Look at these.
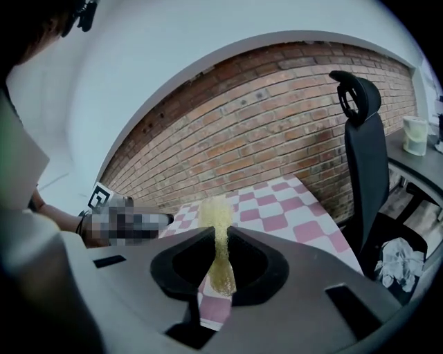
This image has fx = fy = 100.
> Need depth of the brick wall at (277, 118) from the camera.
about 440mm
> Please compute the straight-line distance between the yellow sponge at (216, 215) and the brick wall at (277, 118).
about 546mm
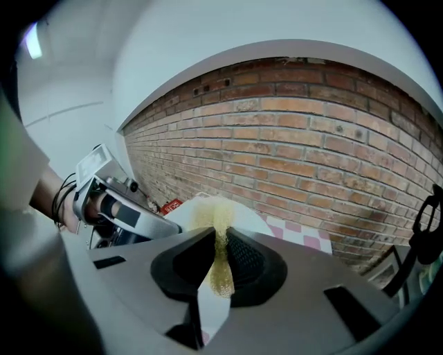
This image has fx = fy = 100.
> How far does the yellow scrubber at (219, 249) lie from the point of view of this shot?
about 99mm
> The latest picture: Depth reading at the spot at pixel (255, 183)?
about 488mm
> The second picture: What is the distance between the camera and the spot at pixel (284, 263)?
about 40mm
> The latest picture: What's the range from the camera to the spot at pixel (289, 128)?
about 328mm
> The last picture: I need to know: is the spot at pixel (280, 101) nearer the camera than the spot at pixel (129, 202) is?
no
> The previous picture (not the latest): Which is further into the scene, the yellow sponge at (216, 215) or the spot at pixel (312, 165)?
the spot at pixel (312, 165)
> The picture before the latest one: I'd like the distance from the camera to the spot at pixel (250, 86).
about 403mm
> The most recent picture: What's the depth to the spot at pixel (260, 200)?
about 507mm
